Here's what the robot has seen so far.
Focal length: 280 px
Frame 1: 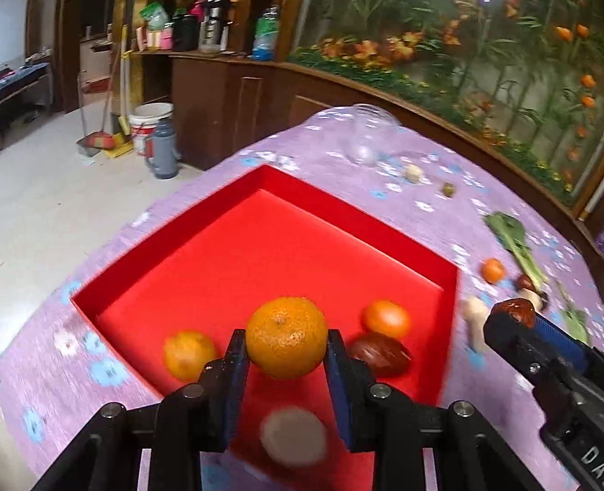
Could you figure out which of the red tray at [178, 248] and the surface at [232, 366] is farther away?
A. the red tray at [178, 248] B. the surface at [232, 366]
A.

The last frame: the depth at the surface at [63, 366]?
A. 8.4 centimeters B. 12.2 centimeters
B.

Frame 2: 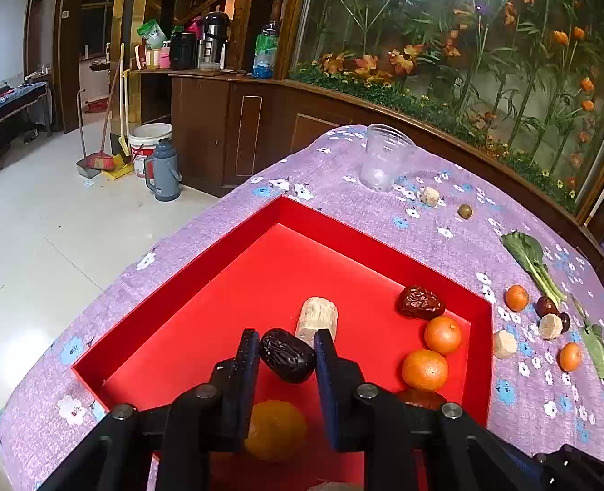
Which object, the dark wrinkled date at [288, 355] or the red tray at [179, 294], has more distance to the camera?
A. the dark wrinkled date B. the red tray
B.

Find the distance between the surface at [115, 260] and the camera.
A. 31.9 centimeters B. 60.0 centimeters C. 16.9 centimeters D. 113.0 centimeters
D.

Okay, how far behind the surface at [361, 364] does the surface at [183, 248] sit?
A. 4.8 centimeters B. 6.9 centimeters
A.

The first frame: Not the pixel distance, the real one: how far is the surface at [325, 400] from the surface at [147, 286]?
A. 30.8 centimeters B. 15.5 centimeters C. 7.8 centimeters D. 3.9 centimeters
B.

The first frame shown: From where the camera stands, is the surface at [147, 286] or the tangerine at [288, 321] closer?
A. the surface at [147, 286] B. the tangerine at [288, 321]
B.

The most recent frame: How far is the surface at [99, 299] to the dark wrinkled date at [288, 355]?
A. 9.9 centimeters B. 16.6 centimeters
B.

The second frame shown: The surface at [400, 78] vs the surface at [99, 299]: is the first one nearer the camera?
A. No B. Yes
A.

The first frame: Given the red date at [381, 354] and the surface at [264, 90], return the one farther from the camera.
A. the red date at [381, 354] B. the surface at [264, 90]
B.

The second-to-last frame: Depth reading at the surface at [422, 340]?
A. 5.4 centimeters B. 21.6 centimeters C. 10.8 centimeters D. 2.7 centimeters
B.

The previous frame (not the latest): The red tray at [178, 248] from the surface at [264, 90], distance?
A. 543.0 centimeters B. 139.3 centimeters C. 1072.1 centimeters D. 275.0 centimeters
B.

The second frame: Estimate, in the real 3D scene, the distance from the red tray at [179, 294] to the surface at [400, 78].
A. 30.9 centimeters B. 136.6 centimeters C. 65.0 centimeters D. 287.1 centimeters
B.

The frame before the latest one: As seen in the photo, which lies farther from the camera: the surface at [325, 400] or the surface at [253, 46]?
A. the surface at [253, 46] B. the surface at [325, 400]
A.

